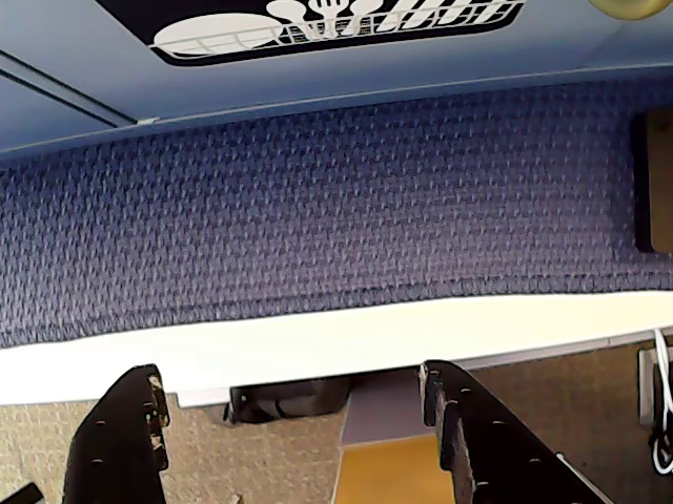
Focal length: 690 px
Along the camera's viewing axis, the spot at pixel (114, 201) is 0.350 meters out.
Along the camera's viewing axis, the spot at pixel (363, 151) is 0.342 meters out.
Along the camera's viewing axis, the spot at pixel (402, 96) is 0.336 meters out.
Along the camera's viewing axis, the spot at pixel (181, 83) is 0.292 meters out.
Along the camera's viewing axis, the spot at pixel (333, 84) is 0.316 meters out.
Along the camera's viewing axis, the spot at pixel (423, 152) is 0.340 meters out.
